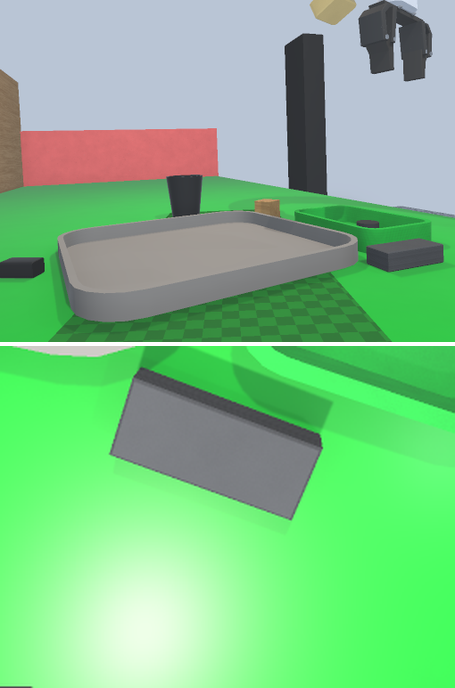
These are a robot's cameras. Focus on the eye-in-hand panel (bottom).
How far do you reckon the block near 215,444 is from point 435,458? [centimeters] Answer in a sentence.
In the real scene, the block near 215,444 and point 435,458 are separated by 9.0 cm, point to point.
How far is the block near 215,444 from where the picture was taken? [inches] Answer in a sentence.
Looking through the camera, the block near 215,444 is about 11.5 in away.
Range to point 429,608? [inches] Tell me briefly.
Point 429,608 appears at a camera distance of 13.3 in.
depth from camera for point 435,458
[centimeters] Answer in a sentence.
Seen from the camera, point 435,458 lies at a depth of 31.1 cm.
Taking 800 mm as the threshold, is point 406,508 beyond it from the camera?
no
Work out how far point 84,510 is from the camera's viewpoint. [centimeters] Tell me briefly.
The depth of point 84,510 is 32.9 cm.
